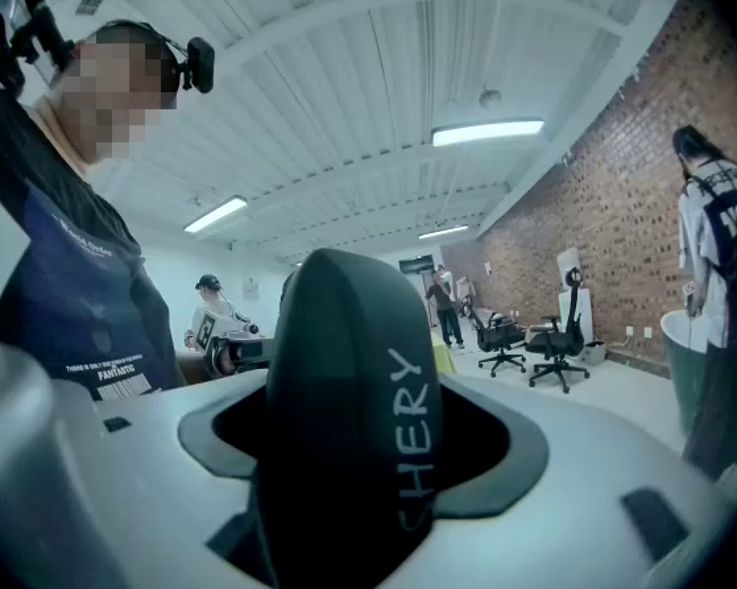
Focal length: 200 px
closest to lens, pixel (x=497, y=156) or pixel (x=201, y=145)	pixel (x=201, y=145)
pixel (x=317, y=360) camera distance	0.3 ft
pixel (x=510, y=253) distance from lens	12.0 ft
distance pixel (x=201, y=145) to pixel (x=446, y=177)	11.0 ft
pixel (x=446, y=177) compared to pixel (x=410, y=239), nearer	pixel (x=446, y=177)
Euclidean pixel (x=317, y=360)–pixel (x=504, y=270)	16.7 ft
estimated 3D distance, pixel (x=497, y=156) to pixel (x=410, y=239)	9.8 ft
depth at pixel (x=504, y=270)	13.4 ft
